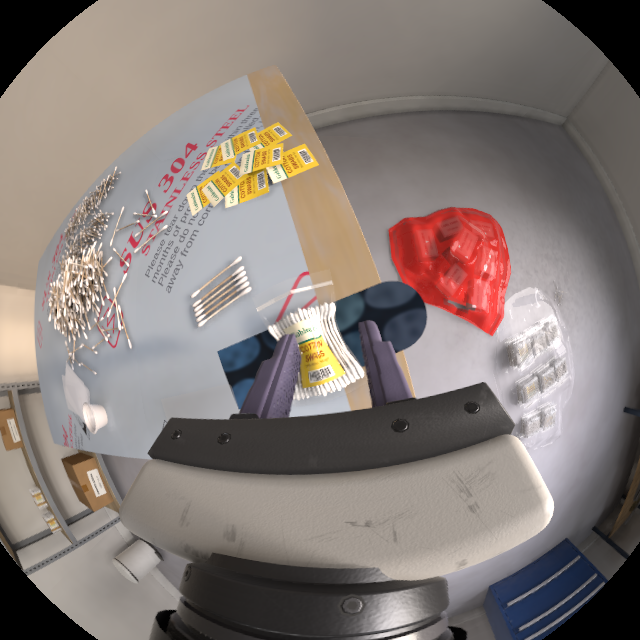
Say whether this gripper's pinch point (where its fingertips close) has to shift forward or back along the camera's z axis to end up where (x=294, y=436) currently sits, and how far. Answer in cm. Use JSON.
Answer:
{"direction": "back", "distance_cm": 9.4}

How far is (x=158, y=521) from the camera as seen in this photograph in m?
0.032

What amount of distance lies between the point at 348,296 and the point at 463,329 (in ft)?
2.205

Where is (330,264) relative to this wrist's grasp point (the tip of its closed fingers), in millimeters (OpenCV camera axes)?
(4, -66, 63)

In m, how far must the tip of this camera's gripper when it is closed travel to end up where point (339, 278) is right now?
0.081

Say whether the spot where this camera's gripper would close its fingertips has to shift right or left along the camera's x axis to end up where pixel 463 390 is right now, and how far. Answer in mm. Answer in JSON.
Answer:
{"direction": "right", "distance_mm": 36}

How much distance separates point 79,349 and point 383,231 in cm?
91.2

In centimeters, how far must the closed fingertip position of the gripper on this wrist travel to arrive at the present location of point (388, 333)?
7.5

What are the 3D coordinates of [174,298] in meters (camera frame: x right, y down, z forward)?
(-0.172, -0.025, 0.240)

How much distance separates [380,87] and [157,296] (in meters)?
1.150

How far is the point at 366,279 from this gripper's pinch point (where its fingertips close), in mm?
85

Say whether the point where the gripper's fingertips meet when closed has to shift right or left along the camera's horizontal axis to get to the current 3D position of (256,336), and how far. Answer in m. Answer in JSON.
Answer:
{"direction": "left", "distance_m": 0.067}

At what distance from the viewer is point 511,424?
0.134 feet

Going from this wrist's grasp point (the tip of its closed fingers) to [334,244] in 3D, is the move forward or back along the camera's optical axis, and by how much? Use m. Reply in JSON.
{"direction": "forward", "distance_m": 0.064}

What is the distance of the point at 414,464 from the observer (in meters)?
0.042

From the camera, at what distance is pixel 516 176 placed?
2.228 ft

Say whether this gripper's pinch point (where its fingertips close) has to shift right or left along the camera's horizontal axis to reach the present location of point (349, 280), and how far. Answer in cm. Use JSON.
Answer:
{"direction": "right", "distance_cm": 2.1}

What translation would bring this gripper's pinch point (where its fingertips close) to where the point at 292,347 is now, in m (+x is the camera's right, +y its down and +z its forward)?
(-0.022, 0.003, -0.013)

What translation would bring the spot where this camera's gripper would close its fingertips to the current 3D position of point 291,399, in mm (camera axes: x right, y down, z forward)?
(-21, 28, -35)

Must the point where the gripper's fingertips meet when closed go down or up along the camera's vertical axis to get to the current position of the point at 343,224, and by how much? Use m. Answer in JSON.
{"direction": "up", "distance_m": 0.107}
